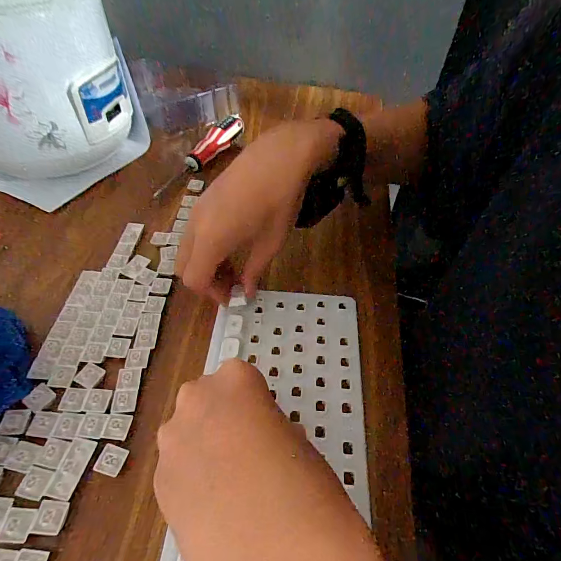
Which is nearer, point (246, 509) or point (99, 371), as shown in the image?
point (246, 509)

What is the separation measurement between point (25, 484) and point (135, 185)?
0.344m

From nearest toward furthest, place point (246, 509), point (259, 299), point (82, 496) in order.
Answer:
point (246, 509), point (82, 496), point (259, 299)

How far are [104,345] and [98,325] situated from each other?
0.076 feet

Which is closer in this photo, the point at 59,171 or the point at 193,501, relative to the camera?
the point at 193,501

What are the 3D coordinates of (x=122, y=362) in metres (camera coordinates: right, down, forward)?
(-0.130, 0.067, 0.287)

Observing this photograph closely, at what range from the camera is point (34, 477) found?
23.1 cm

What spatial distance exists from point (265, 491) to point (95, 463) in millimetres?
160

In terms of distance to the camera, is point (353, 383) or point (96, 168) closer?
point (353, 383)

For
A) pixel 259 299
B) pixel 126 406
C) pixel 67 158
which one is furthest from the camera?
pixel 67 158

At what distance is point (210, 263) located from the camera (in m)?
0.299

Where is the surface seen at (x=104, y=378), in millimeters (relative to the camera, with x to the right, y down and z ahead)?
(-140, 78, 277)

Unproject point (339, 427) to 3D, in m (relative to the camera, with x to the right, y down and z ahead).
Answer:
(0.044, 0.109, 0.258)

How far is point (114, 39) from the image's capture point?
43.7 cm

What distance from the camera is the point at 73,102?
1.264 ft

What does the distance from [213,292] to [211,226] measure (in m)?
0.056

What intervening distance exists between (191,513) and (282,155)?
0.247m

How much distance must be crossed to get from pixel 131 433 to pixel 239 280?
14.4cm

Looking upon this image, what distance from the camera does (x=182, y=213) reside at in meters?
0.403

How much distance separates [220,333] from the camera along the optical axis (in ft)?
0.987

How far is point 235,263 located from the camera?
30.8cm

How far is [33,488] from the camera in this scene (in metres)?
0.227

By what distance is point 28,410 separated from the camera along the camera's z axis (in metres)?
0.257
